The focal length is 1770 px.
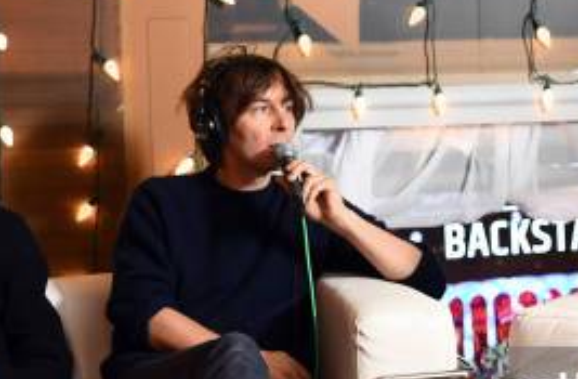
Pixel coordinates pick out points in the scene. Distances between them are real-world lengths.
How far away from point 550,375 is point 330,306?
44 centimetres

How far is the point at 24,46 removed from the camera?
3961 millimetres

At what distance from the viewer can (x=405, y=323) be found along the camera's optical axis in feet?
10.1

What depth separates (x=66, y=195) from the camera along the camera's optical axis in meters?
4.02

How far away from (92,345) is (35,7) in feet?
2.79

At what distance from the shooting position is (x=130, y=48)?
4.01 meters

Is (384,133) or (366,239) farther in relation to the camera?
(384,133)

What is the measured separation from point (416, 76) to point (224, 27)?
0.47m

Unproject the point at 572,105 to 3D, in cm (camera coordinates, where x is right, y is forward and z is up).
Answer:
(68, 421, 20)

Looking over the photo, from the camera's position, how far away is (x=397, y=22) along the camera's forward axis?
4151 mm

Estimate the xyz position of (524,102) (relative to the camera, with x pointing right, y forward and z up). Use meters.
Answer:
(0.56, 4.17, 0.20)

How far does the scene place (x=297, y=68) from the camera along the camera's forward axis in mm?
4101

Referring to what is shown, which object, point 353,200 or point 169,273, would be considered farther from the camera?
point 353,200

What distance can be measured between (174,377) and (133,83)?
1.10 meters

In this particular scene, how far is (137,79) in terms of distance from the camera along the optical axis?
4015 millimetres

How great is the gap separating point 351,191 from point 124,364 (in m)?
0.98

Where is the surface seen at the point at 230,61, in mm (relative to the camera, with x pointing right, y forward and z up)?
(-113, 3459, 247)

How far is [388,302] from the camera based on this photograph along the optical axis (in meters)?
3.12

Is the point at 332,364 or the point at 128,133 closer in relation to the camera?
the point at 332,364

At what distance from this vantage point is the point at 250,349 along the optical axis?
3030mm

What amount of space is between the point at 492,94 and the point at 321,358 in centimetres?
106
